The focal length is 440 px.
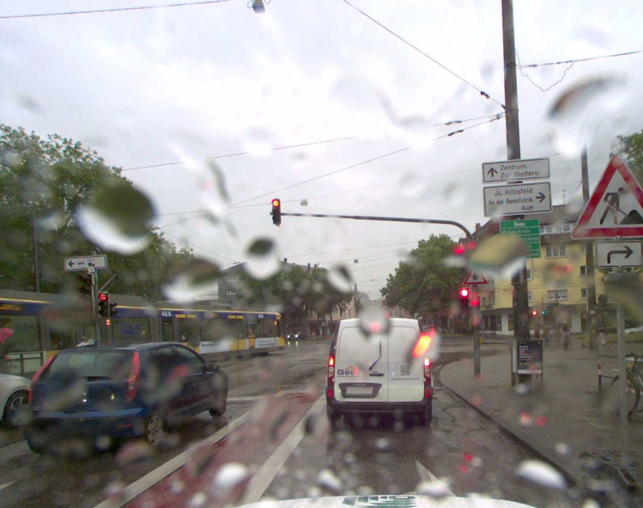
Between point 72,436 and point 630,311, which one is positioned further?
point 630,311

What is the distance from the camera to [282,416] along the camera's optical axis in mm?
7721

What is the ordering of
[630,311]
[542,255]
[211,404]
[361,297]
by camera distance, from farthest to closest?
[630,311], [542,255], [211,404], [361,297]

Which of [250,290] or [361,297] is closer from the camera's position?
[361,297]

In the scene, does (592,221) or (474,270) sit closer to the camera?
(592,221)

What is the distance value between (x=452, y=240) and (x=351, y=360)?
249 inches

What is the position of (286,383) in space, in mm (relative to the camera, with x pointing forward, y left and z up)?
(6801, 533, -2000)

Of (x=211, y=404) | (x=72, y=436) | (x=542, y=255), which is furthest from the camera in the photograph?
(x=542, y=255)

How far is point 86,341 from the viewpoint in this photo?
19.1 feet

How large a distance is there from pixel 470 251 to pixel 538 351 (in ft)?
10.4

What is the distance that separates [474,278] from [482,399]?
638 centimetres

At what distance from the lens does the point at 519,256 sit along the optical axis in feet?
36.2

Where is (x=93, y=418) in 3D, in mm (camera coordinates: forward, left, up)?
(5589, 2801, -2032)

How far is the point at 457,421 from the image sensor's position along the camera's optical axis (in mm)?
6286

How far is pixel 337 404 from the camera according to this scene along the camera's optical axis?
6646mm

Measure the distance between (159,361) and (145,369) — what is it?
0.21m

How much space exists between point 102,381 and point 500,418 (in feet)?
18.9

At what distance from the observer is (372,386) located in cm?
663

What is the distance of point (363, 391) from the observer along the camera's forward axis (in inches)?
263

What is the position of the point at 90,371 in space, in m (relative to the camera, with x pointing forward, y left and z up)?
(5.82, 2.90, -1.49)

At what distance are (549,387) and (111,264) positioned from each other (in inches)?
571

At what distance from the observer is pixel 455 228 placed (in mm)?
11894

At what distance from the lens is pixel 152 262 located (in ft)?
157
